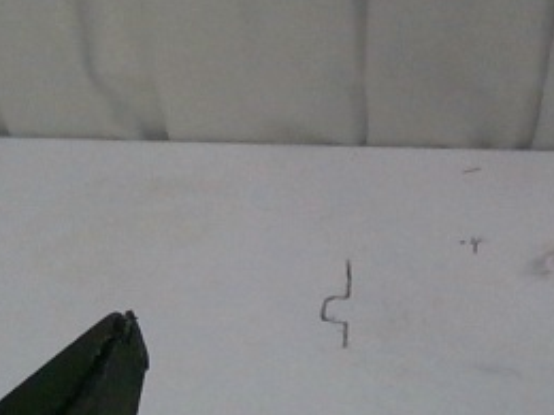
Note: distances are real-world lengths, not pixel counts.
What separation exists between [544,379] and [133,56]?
0.341 metres

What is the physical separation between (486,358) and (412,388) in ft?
0.146

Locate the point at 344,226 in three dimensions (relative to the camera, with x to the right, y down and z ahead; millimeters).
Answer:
(44, 12, 546)

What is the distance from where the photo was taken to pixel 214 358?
18.09 inches

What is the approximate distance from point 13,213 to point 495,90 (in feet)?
1.079

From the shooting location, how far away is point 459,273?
50.0 centimetres

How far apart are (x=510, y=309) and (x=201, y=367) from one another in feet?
0.560

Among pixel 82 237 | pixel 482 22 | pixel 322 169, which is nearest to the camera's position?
pixel 482 22

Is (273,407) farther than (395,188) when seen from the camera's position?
No

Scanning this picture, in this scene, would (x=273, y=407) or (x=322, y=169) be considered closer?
(x=273, y=407)

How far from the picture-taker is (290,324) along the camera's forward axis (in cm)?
47.6

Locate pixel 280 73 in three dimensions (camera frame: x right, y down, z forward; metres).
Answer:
(0.003, -0.091, 0.578)

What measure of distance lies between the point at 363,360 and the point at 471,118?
216 mm

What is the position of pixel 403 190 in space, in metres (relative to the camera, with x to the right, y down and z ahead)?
(0.087, -0.012, 0.576)

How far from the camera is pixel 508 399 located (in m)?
0.418

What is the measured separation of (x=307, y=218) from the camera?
0.558 m

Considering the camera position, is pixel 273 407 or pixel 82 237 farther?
pixel 82 237

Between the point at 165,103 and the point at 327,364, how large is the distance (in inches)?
9.72

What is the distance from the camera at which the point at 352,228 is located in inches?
21.40

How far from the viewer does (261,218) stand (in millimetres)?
562

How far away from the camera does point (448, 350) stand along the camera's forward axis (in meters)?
0.450

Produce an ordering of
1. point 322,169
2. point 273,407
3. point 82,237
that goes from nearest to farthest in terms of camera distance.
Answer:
point 273,407 < point 82,237 < point 322,169

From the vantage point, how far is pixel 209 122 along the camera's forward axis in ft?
2.027
